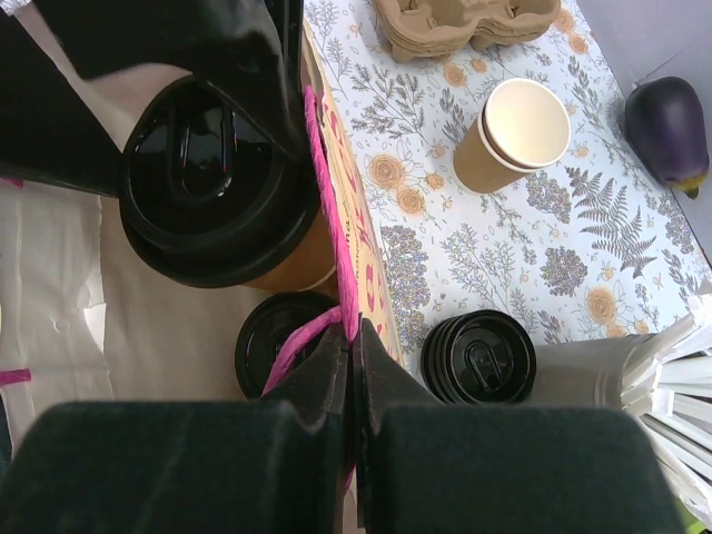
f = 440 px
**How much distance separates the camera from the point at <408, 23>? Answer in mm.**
From where the picture was taken, the point at <408, 23> is about 493 mm away.

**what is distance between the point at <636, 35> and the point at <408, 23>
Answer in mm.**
The point at <408, 23> lies at a distance from the point at <636, 35> of about 314 mm.

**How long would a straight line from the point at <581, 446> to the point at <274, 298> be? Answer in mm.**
The vector from the point at <581, 446> to the point at <274, 298> has a length of 279 mm.

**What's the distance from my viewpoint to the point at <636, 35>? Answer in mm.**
The point at <636, 35> is at a depth of 562 mm.

